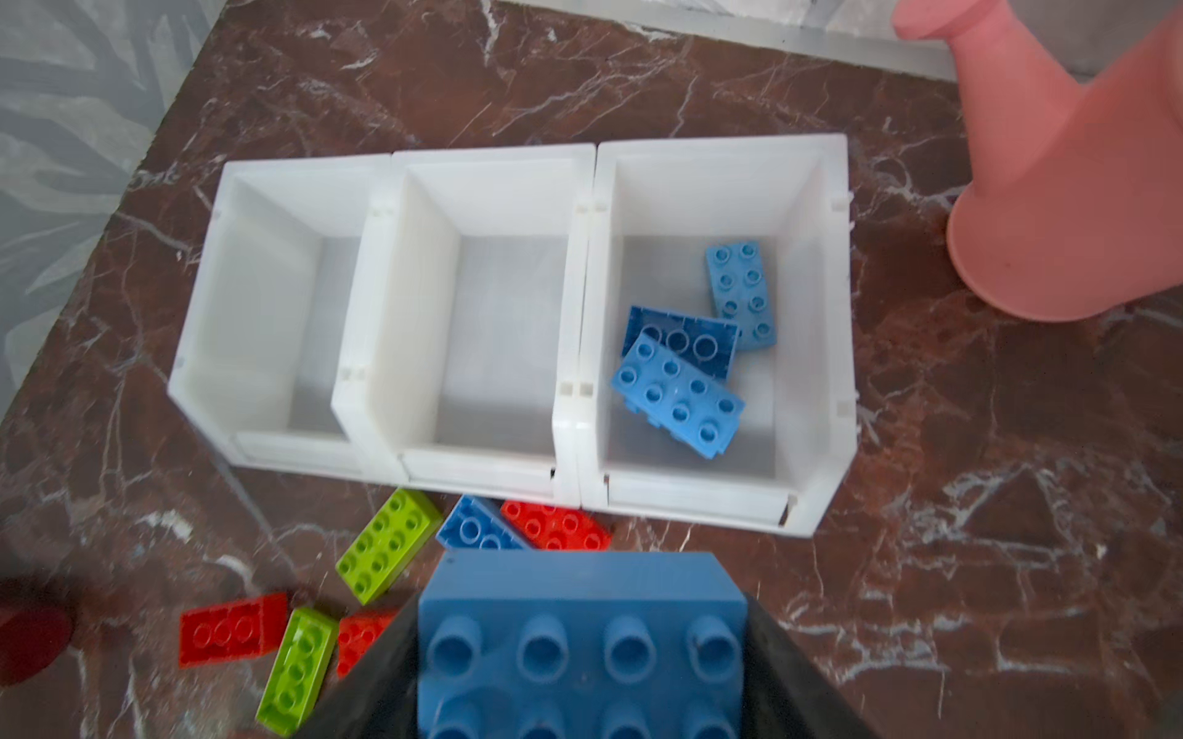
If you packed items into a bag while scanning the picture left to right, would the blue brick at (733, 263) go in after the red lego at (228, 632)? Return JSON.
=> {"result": "yes"}
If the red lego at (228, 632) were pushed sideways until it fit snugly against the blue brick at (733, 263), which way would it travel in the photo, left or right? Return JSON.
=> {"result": "right"}
